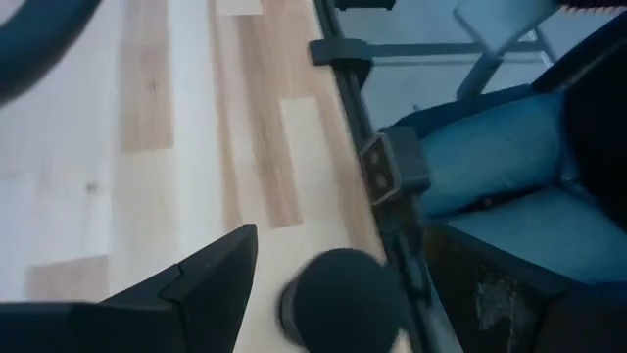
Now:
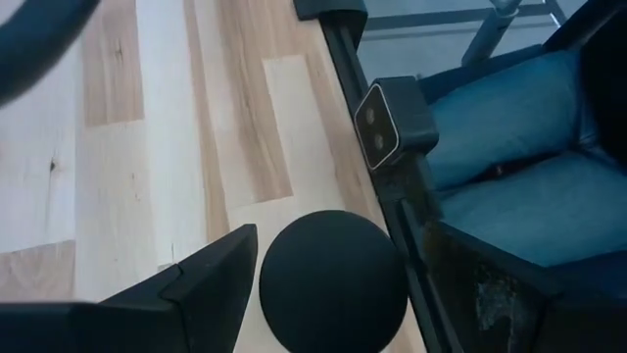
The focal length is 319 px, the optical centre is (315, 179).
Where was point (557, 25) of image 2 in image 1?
[547, 65]
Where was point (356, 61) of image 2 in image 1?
[361, 104]
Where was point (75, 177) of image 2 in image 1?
[111, 198]
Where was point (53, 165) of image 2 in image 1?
[91, 186]
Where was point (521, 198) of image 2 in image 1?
[507, 229]
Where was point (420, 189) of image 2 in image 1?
[415, 225]
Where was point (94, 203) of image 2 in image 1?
[127, 222]
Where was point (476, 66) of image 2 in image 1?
[470, 100]
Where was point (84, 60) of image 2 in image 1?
[123, 91]
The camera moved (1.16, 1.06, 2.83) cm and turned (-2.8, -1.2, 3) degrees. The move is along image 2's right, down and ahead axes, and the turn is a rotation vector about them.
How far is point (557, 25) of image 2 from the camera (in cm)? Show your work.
In image 1: (547, 65)
Lens distortion: small
With the camera's turn undone = (547, 65) rotated by (2.8, 1.2, -3) degrees = (555, 32)
Disparity in y = 32 - 25 = 7 px, too small to triangulate
Estimated depth ≈ 143.3 cm
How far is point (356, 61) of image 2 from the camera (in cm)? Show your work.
In image 1: (361, 104)
Lens distortion: small
With the camera's turn undone = (361, 104) rotated by (2.8, 1.2, -3) degrees = (364, 85)
Disparity in y = 85 - 61 = 24 px
Pixels from centre = 85 - 179 = -94 px
Depth = (focal length * move down - pixels from centre * move ahead) / disparity = (319 * 1.06 - (-94) * 2.83) / 24 = (338.14 - (-266.02)) / 24 = 604.16 / 24 = 25.2 cm
